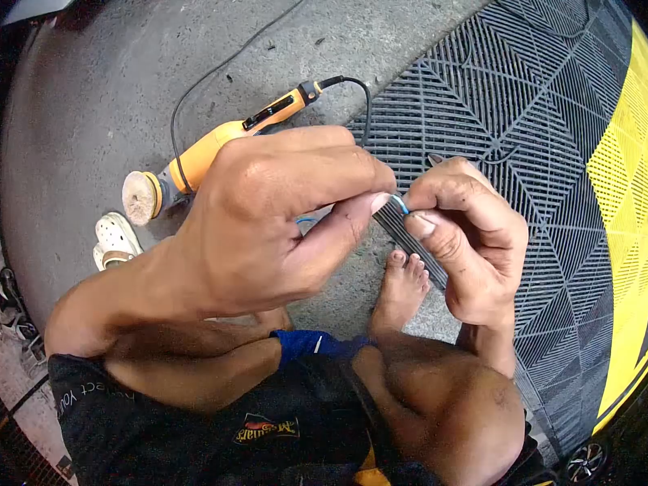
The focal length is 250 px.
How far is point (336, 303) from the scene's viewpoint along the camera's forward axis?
1.639 ft

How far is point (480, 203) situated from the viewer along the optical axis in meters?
0.10

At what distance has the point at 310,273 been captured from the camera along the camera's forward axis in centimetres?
10.3

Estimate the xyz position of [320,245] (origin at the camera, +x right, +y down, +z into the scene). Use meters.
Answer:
(-0.001, 0.001, 0.104)

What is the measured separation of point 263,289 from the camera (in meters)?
0.09

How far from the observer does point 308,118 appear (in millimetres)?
396

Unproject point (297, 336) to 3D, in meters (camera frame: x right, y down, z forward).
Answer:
(-0.046, 0.166, 0.421)

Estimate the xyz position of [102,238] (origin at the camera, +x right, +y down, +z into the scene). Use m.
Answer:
(-0.610, -0.007, 0.487)

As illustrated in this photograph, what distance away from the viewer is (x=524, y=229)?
4.16 inches

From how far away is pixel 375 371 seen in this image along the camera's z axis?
0.929 feet

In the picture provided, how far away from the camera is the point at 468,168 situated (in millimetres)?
112

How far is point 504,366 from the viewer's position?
0.643 feet

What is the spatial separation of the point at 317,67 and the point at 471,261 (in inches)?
16.37

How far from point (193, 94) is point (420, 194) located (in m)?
0.52
